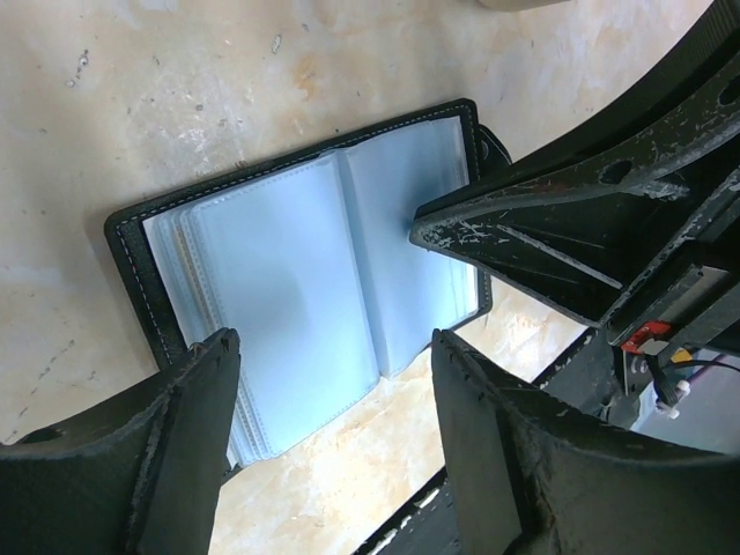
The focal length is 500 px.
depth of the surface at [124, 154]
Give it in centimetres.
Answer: Looks like 13.8 centimetres.
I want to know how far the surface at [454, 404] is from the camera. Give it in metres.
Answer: I'd estimate 0.121 metres.
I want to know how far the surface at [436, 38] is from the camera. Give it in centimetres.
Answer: I'd estimate 20.7 centimetres.
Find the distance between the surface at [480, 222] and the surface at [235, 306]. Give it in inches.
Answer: They're about 3.7 inches apart.
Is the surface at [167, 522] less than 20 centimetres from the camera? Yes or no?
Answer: Yes.
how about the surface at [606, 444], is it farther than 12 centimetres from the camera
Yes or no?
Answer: No.
